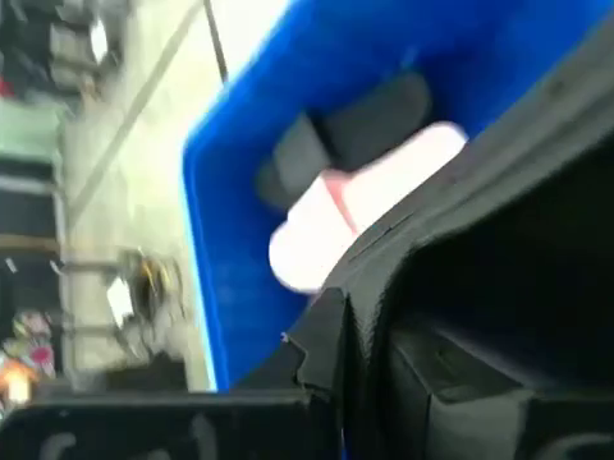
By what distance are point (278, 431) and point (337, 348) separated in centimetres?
3.7

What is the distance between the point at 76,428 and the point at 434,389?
0.144 feet

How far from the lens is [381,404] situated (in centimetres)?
7.8

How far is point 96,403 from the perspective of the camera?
0.035m

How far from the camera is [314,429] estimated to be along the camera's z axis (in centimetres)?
3.6

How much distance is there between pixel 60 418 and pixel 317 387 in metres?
0.033

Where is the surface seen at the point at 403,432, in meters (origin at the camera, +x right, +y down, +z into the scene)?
(0.016, 0.033, 0.067)

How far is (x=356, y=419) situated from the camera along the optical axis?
3.19 inches

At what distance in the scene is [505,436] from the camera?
1.48 inches

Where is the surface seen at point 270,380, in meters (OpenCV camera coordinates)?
(-0.005, 0.022, 0.061)

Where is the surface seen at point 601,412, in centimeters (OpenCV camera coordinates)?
(2.5, 1.5, 3.4)

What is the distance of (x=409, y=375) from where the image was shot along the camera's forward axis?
6.4 cm

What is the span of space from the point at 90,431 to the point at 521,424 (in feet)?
0.122

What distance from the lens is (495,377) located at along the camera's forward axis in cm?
6.1

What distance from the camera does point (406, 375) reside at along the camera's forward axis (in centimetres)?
6.6

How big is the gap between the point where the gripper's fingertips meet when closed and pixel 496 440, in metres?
0.070

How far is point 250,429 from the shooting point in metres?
0.035
